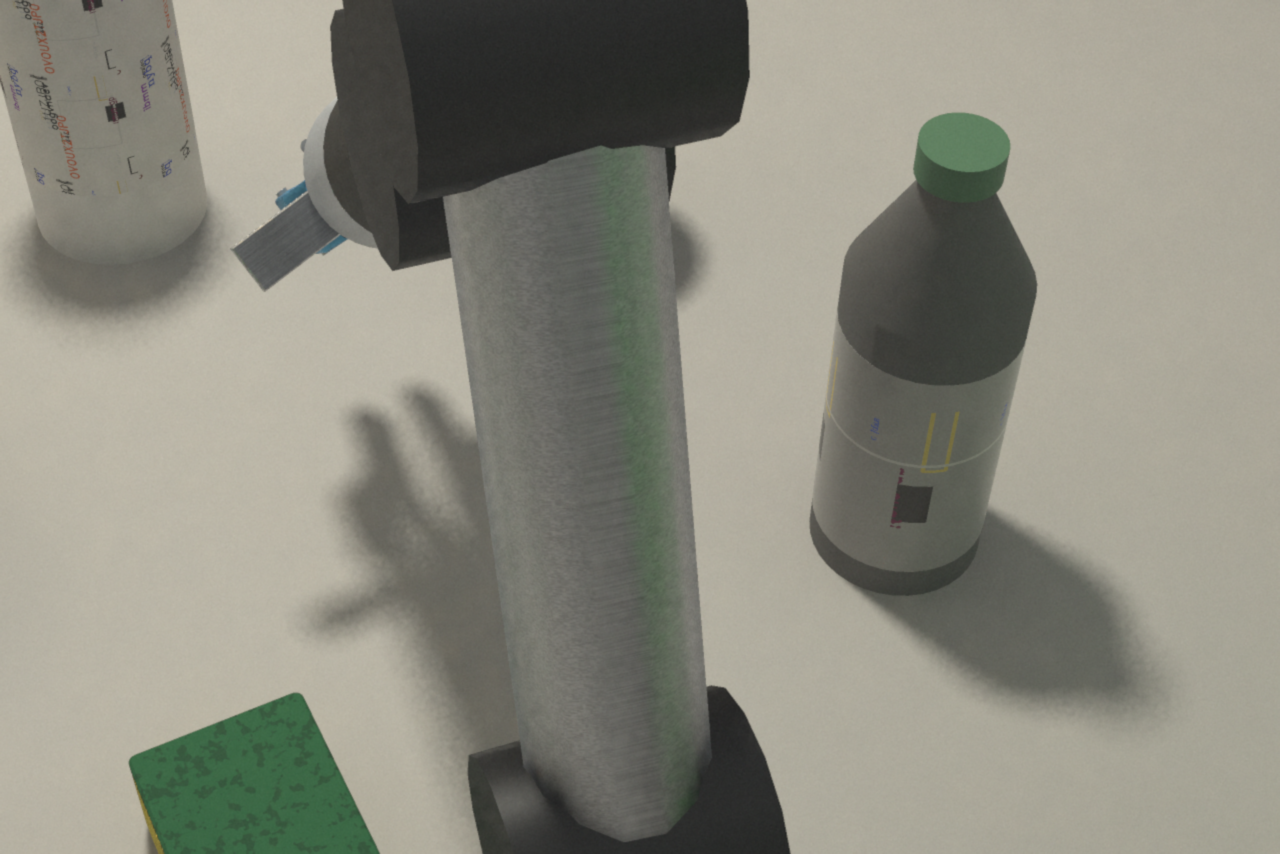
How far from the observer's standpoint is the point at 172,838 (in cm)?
65.7

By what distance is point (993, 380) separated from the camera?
700 millimetres

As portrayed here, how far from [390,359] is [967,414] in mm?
269

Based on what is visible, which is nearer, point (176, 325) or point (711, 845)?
point (711, 845)

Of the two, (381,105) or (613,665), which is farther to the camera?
(613,665)

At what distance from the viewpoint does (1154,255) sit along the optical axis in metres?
0.914

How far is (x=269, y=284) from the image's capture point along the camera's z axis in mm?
692

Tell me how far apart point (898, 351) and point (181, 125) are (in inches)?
13.98

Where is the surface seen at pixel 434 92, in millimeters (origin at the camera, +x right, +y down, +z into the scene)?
(-41, -67, 405)

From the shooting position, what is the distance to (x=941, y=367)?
687 millimetres

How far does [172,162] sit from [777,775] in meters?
0.378

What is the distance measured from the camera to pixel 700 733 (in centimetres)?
53.3

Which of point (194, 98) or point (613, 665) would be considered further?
point (194, 98)

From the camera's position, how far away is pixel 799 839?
2.321ft

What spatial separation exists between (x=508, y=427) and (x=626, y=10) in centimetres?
10.7

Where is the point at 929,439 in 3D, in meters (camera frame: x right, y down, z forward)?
(0.102, 0.004, 0.714)

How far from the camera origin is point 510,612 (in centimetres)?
50.9
